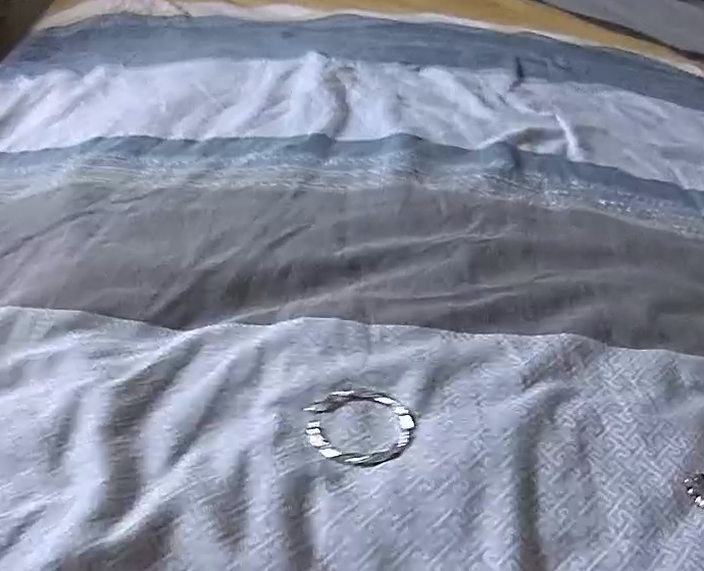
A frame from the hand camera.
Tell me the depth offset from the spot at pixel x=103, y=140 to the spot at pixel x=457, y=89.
It's 15.7 cm deeper.

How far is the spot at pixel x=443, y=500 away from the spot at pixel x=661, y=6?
Straight line: 148.3 cm.

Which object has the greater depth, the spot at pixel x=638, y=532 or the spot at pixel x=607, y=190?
the spot at pixel x=607, y=190

